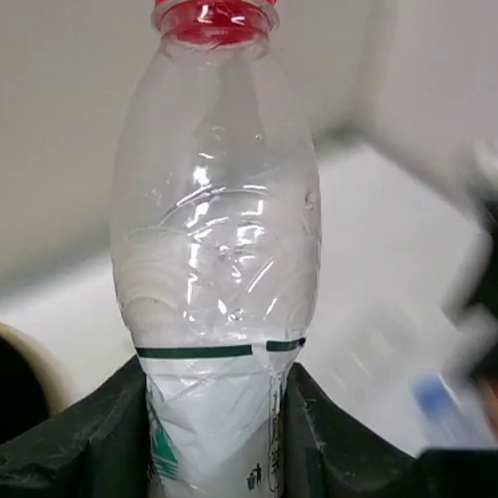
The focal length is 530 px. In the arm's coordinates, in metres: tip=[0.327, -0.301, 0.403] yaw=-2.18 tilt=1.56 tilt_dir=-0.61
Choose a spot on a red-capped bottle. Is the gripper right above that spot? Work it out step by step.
Red-capped bottle: at (213, 228)
Where the gripper would land: (219, 370)
Gap right in the picture ≈ -0.002 m
Gap up in the picture ≈ 0.013 m
Picture right, in the arm's axes = (cos(yaw), sin(yaw)) = (cos(-2.18), sin(-2.18)) = (-0.572, -0.820)
Picture up, in the arm's axes = (-sin(yaw), cos(yaw)) = (0.820, -0.572)
Move = gap right · picture right + gap up · picture up = -0.002 · (-0.572, -0.820) + 0.013 · (0.820, -0.572) = (0.012, -0.006) m
Target = tip + move = (0.327, -0.301) + (0.012, -0.006) = (0.339, -0.307) m
Length of the move = √(0.012² + (-0.006)²) = 0.013 m
Lined up (within 0.02 m)? 0.013 < 0.02, so yes
